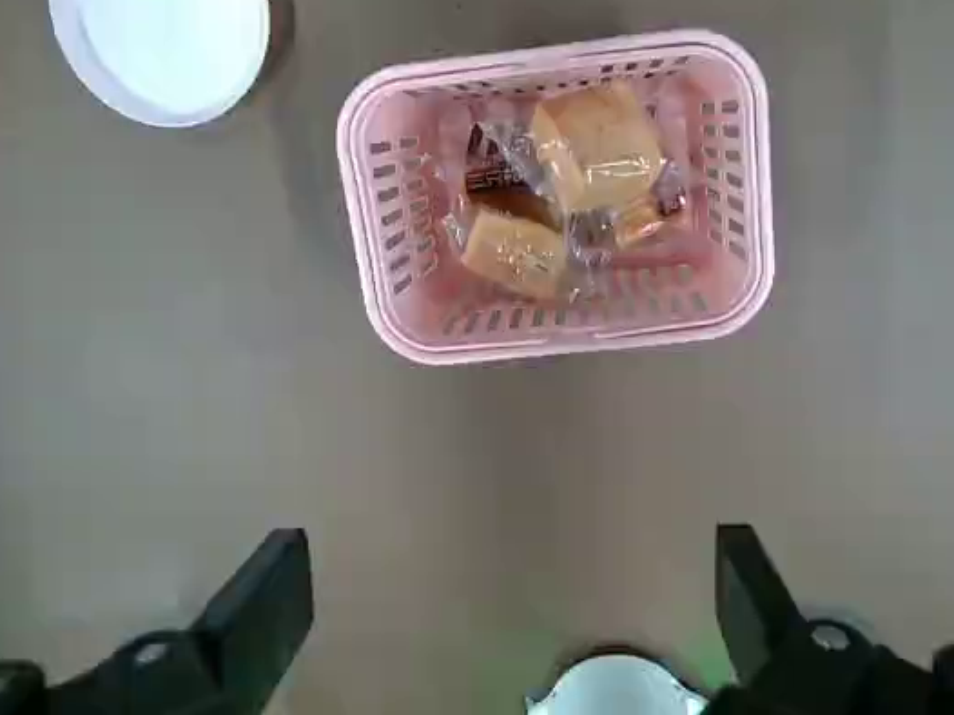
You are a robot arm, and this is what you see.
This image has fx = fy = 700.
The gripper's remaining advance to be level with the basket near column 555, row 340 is 32.2 centimeters.
